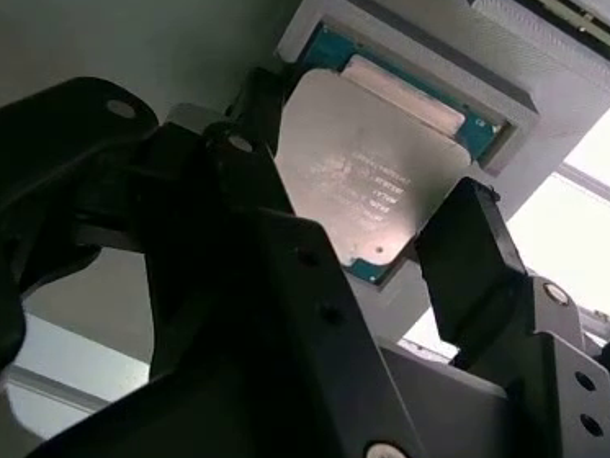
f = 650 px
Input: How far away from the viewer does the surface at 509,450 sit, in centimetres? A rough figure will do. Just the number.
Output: 8
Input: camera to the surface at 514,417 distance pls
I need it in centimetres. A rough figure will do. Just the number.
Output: 9
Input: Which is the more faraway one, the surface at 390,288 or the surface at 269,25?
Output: surface at 390,288
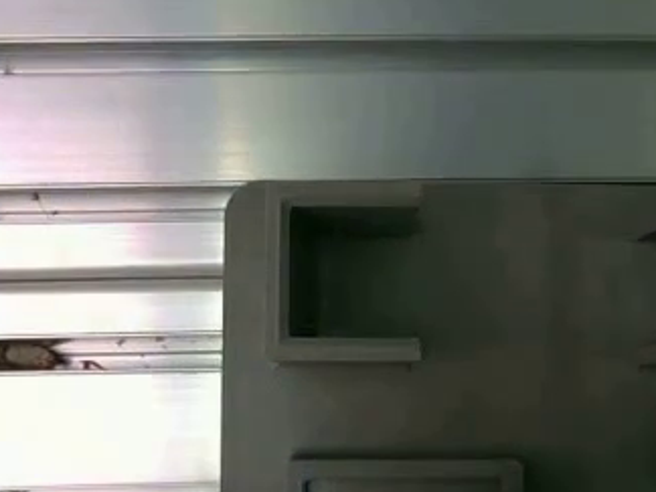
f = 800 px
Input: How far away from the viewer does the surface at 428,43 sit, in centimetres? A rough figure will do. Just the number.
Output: 22
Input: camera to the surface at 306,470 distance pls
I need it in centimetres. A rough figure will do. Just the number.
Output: 19
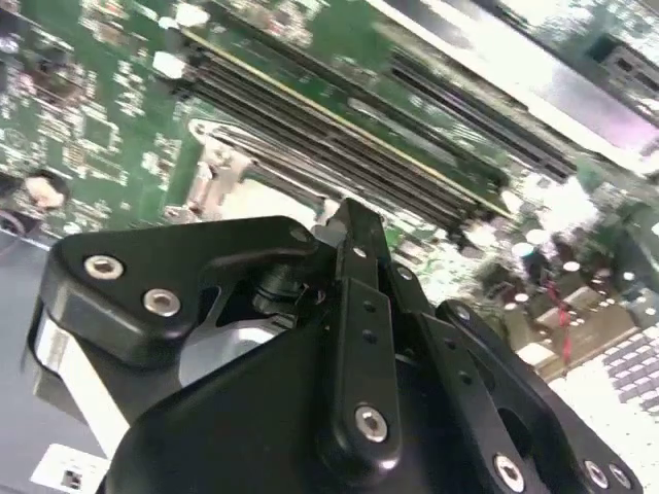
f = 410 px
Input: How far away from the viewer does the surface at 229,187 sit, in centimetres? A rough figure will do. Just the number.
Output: 20
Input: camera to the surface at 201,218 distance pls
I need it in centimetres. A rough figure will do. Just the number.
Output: 21
